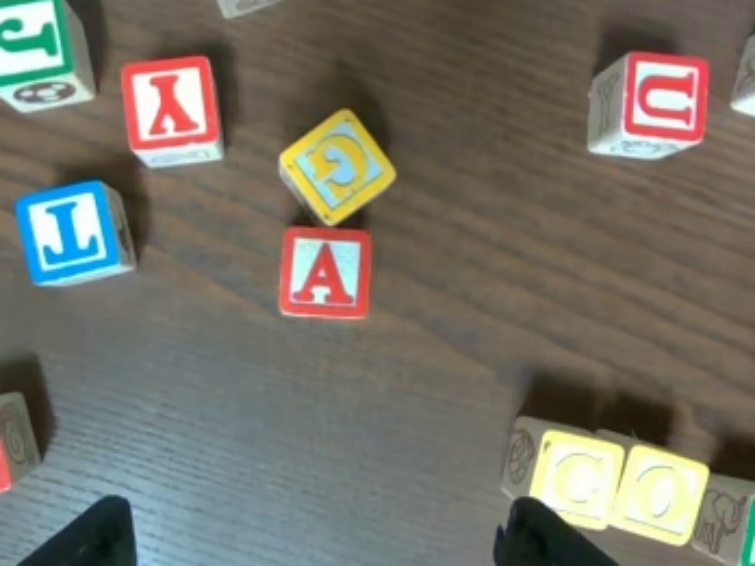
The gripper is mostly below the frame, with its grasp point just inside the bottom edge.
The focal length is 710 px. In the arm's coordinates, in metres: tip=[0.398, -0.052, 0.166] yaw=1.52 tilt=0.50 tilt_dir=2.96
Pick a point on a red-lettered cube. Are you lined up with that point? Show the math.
Red-lettered cube: at (324, 276)
Going straight down, the gripper lands at: (277, 396)
Error right in the image: about 0.015 m
Error up in the image: about 0.044 m
Image right, in the arm's axes = (cos(yaw), sin(yaw)) = (cos(1.52), sin(1.52)) = (0.051, 0.999)
Image up, in the arm's axes = (-sin(yaw), cos(yaw)) = (-0.999, 0.051)
Move = error right * image right + error up * image up = 0.015 * (0.051, 0.999) + 0.044 * (-0.999, 0.051) = (-0.043, 0.017) m
Goal = tip + move = (0.398, -0.052) + (-0.043, 0.017) = (0.355, -0.035) m
Length of the move = sqrt((-0.043)^2 + 0.017^2) = 0.046 m
Lined up (within 0.02 m)? 0.046 >= 0.02, so no
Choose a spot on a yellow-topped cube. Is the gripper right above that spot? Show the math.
Yellow-topped cube: at (335, 165)
Going straight down, the gripper lands at: (277, 396)
Error right in the image: about 0.018 m
Error up in the image: about 0.082 m
Image right, in the arm's axes = (cos(yaw), sin(yaw)) = (cos(1.52), sin(1.52)) = (0.051, 0.999)
Image up, in the arm's axes = (-sin(yaw), cos(yaw)) = (-0.999, 0.051)
Move = error right * image right + error up * image up = 0.018 * (0.051, 0.999) + 0.082 * (-0.999, 0.051) = (-0.081, 0.022) m
Goal = tip + move = (0.398, -0.052) + (-0.081, 0.022) = (0.317, -0.030) m
Length of the move = sqrt((-0.081)^2 + 0.022^2) = 0.084 m
Lined up (within 0.02 m)? 0.084 >= 0.02, so no
